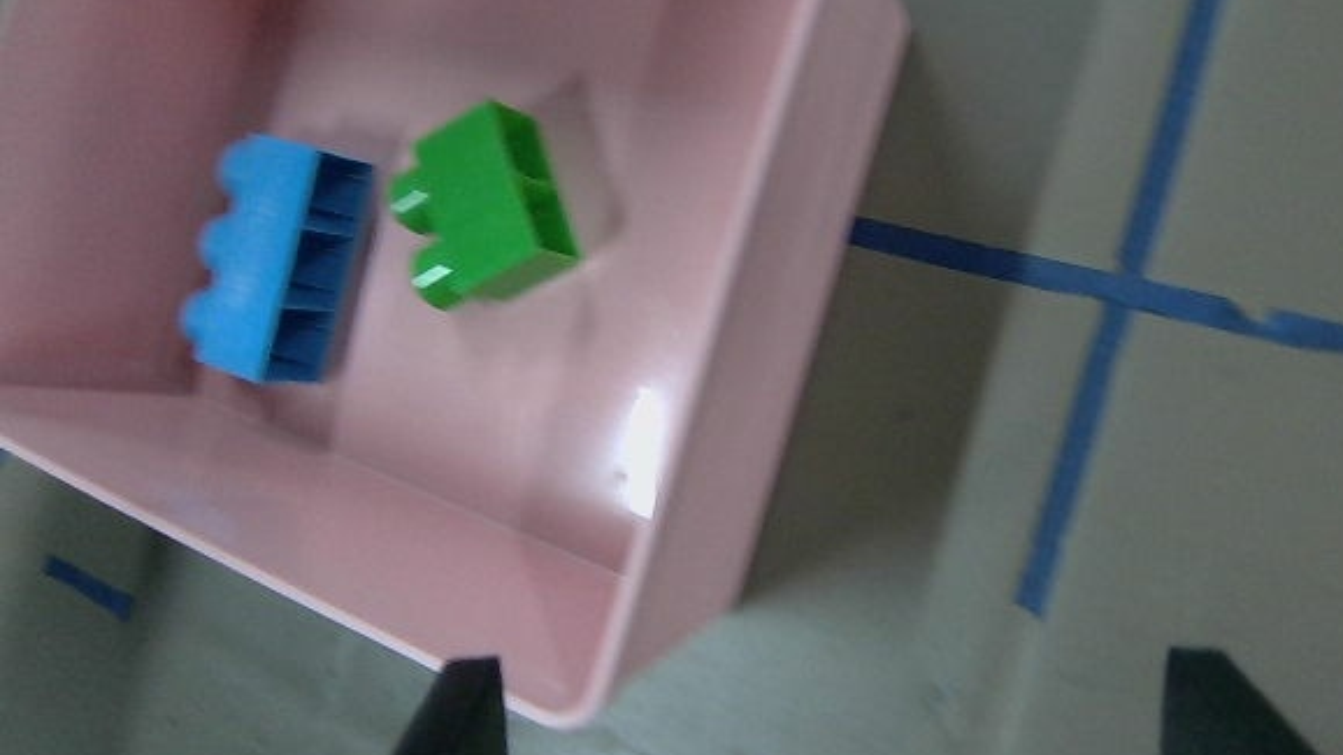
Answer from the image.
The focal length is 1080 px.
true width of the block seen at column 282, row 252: 6.2 cm
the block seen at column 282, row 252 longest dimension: 9.2 cm
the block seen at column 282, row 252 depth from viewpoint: 42.2 cm
